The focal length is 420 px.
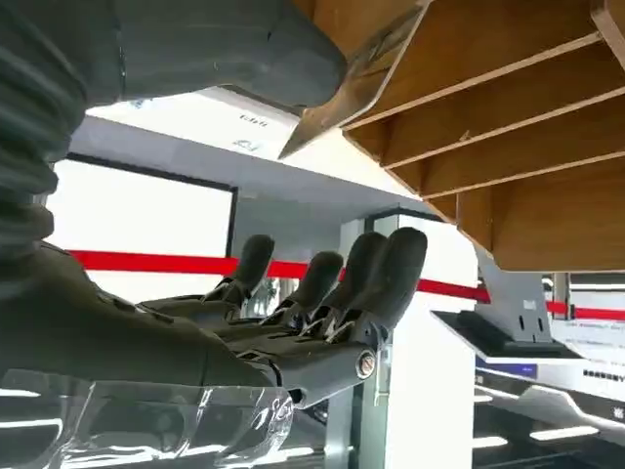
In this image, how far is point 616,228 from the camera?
0.547ft

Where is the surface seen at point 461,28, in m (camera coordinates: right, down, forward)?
(0.051, -0.070, 0.141)

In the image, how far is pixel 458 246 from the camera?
3.947 m

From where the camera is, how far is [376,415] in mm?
3454

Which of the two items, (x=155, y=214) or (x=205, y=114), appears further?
(x=155, y=214)

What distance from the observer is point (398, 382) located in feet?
11.054

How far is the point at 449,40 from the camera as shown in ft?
0.472

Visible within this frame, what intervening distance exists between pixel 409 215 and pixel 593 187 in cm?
366.3

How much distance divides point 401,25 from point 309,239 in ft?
14.009

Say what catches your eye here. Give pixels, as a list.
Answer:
- rack (548,128)

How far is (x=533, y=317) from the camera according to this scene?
1.385 meters

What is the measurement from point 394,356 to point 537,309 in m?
2.108

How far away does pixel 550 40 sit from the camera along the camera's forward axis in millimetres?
112

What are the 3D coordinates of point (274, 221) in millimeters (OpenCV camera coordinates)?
(-361, -128, 4177)

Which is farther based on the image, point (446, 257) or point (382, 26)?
point (446, 257)

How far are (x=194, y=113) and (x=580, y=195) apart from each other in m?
0.264

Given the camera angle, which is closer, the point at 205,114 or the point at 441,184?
the point at 441,184

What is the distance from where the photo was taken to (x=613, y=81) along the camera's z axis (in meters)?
0.110
